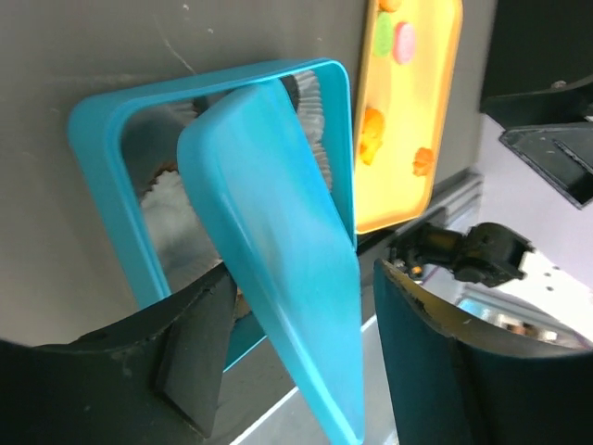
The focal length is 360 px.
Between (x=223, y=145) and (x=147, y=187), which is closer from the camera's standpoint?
(x=223, y=145)

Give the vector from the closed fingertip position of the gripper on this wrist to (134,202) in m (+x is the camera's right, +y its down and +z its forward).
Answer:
(-0.081, -0.029, 0.025)

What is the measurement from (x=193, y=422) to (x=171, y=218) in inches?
6.38

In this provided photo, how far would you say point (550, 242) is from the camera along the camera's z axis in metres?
0.743

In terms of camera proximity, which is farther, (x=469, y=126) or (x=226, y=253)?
(x=469, y=126)

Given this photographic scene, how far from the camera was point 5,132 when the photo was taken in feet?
0.578

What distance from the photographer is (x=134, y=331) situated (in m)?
0.078

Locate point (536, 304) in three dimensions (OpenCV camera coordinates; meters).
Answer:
(0.328, 0.114, 0.501)

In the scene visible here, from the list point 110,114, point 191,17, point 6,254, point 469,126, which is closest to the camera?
point 110,114

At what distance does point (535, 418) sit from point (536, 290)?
53.0 centimetres

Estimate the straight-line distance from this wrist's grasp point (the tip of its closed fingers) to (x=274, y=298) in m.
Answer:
0.021

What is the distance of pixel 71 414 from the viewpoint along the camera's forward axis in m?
0.052

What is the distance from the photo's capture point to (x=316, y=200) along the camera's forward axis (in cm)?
24.2

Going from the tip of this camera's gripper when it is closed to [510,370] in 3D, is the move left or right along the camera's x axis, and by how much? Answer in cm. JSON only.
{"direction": "right", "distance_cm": 2.8}

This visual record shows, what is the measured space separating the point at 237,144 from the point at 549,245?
818 millimetres

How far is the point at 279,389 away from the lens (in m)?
0.398

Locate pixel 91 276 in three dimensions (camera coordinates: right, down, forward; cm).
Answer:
(-13.1, 3.3, 22.4)

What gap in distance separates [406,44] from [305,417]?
1.553 feet

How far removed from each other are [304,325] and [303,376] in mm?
20

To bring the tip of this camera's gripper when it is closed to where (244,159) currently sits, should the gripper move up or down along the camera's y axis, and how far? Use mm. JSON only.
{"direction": "up", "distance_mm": 44}

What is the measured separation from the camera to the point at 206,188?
0.117m

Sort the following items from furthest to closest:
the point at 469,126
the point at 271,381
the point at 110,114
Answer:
1. the point at 469,126
2. the point at 271,381
3. the point at 110,114

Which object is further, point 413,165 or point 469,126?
point 469,126

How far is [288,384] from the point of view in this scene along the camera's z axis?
0.408 metres

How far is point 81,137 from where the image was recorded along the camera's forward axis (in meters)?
0.182

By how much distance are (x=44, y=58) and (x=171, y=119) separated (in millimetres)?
67

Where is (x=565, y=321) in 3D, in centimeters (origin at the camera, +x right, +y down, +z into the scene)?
(36.3, 13.4, 49.1)
